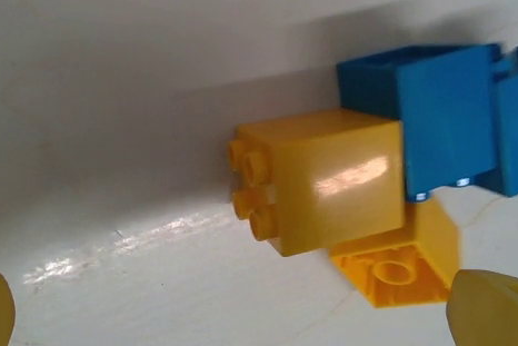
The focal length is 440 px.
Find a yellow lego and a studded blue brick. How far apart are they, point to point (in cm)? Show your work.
Yellow lego: at (321, 174), depth: about 11.5 cm
Studded blue brick: at (429, 87), depth: about 12.0 cm
Offset across the image: about 3.9 cm
Depth offset = 12.0 - 11.5 = 0.5 cm
Distance = sqrt(offset across the image^2 + depth offset^2) = sqrt(3.9^2 + 0.5^2) = 3.9 cm
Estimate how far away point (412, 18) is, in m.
0.151
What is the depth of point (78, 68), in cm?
12.3
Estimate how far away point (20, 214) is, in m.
0.126
